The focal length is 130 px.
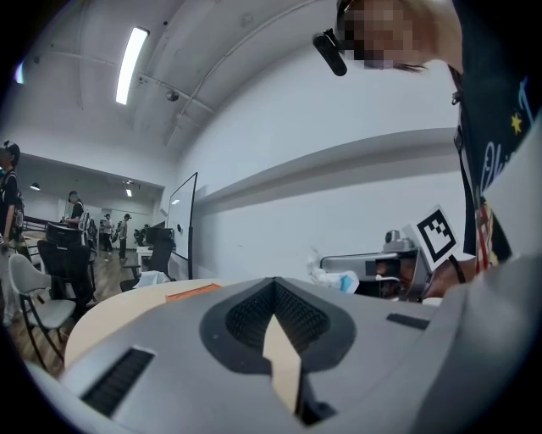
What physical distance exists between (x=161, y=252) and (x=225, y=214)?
103.3cm

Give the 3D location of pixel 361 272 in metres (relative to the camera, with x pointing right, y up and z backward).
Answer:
(0.108, -0.067, -0.129)

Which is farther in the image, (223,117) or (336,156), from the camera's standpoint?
(223,117)

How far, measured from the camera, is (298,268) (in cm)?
74.3

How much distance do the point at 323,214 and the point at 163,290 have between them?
40.40 inches

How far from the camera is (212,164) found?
1.275 metres

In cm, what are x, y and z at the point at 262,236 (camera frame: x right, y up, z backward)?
(-6.6, -14.3, -93.9)

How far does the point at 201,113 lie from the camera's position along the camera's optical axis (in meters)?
1.649

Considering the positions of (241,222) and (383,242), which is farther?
(241,222)

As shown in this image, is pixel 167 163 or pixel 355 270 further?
pixel 167 163

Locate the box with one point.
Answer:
(194, 292)

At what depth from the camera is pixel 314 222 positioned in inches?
28.46

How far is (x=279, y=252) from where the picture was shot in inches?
33.07

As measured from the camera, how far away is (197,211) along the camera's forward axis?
1.710m

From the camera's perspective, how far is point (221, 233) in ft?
4.148

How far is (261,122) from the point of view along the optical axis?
2.958 feet

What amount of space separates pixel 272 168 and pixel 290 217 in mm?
334

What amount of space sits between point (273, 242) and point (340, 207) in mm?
484
